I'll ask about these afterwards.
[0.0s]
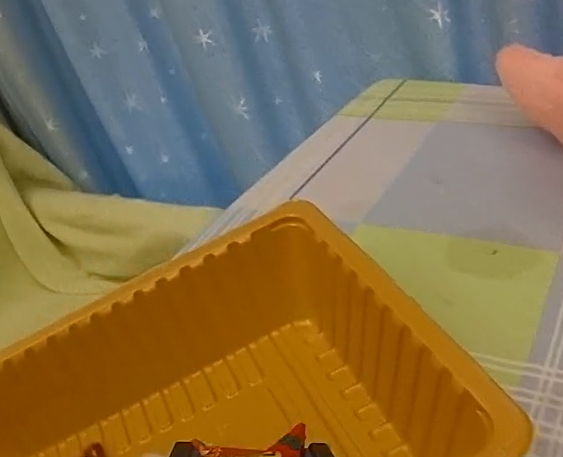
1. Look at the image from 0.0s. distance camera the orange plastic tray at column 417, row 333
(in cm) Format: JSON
{"value_cm": 26.3}
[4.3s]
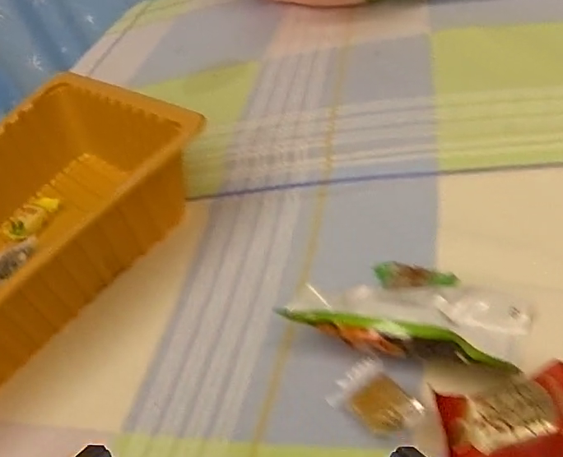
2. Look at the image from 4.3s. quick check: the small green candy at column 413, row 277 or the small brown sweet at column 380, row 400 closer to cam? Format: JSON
{"value": "small brown sweet"}
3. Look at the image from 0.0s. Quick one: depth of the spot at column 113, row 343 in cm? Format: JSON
{"value_cm": 35.0}
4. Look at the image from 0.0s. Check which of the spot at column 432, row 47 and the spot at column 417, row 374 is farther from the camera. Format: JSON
{"value": "spot at column 432, row 47"}
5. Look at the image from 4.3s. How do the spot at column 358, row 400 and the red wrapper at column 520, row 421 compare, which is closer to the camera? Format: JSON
{"value": "red wrapper at column 520, row 421"}
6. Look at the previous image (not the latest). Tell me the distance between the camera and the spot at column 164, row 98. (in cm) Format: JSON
{"value_cm": 104.0}
